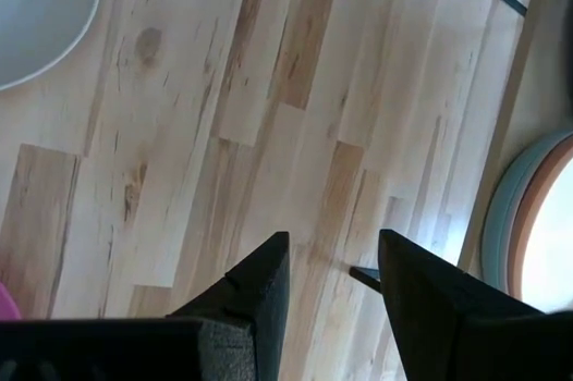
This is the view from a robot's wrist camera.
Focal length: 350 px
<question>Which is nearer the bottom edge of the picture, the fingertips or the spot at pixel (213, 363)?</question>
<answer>The spot at pixel (213, 363) is closer to the bottom edge than the fingertips.</answer>
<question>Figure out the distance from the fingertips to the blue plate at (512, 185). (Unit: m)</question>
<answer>Estimated at 0.23 m.</answer>
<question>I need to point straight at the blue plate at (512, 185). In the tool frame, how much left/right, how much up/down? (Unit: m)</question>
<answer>The gripper should go 0.16 m to the right and 0.04 m down.</answer>
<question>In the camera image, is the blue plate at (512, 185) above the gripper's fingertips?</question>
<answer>Yes.</answer>
